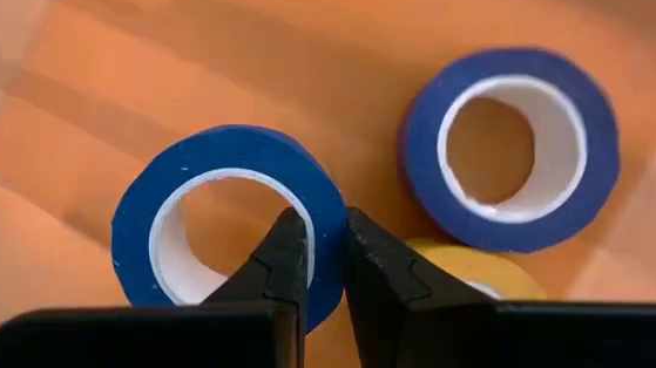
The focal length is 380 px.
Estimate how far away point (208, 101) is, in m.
0.153
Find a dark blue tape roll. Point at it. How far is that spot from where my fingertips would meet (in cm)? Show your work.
Where the fingertips would meet: pixel (325, 222), depth ≈ 10.9 cm
Dark blue tape roll: pixel (527, 237), depth ≈ 11.1 cm
Forward = object depth - fingertip depth = 11.1 - 10.9 = 0.2 cm
Right of the fingertips ≈ 6.0 cm
Down from the fingertips ≈ 0.5 cm
Total distance = √(forward² + right² + down²) = √(0.2² + 6.0² + 0.5²) = 6.0 cm
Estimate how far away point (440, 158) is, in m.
0.116
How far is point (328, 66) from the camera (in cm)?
14.7
